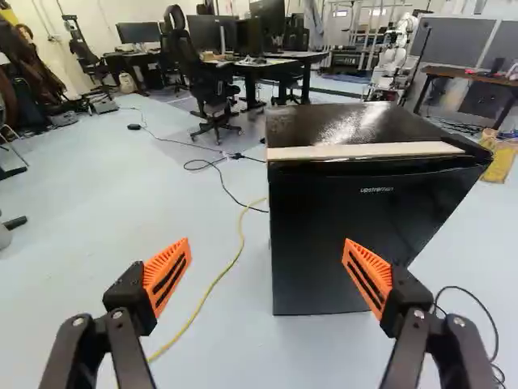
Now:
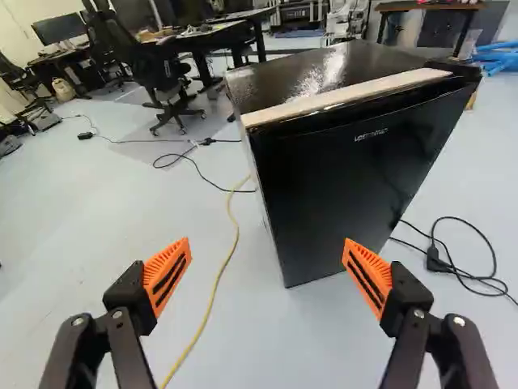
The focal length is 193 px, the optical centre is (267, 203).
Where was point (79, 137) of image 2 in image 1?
[129, 127]
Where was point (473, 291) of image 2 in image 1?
hidden
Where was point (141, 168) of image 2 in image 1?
[172, 166]
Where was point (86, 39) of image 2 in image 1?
[158, 46]
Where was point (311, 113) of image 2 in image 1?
[326, 160]
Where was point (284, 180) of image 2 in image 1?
[291, 211]
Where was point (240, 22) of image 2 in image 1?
[292, 61]
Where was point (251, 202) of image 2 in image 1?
[262, 221]
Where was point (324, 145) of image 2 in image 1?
[333, 189]
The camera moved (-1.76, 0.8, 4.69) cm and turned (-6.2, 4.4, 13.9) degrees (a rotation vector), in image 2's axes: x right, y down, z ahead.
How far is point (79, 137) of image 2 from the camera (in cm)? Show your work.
Match in image 1: (129, 127)
Lens distortion: small
Corrected for the turn = (129, 127) rotated by (6.2, -4.4, -13.9) degrees = (80, 138)
Shift in x = 80 − 79 = 1 px, too small to triangulate
Estimated depth ≈ 239.9 cm
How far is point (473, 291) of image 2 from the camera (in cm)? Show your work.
Match in image 1: hidden, so can't triangulate
Estimated depth ≈ 79.7 cm
